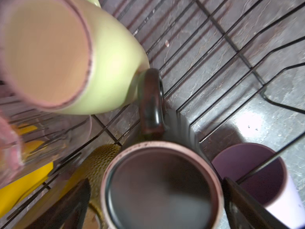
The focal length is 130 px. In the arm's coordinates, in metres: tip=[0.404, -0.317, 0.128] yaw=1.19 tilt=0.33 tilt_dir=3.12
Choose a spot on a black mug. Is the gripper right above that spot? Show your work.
Black mug: at (162, 187)
Where the gripper would land: (155, 184)
Offset right in the image ~ 0.005 m
Offset up in the image ~ 0.005 m (measured parallel to the ground, though from here the point appears below the landing spot)
Image right, in the arm's axes = (cos(yaw), sin(yaw)) = (cos(1.19), sin(1.19)) = (0.372, 0.928)
Image up, in the arm's axes = (-sin(yaw), cos(yaw)) = (-0.928, 0.372)
Move = offset right * image right + offset up * image up = 0.005 * (0.372, 0.928) + 0.005 * (-0.928, 0.372) = (-0.003, 0.007) m
New position = tip + move = (0.404, -0.317) + (-0.003, 0.007) = (0.401, -0.310) m
Length of the move = sqrt((-0.003)**2 + 0.007**2) = 0.008 m
Lined up (within 0.02 m)? 0.008 < 0.02, so yes
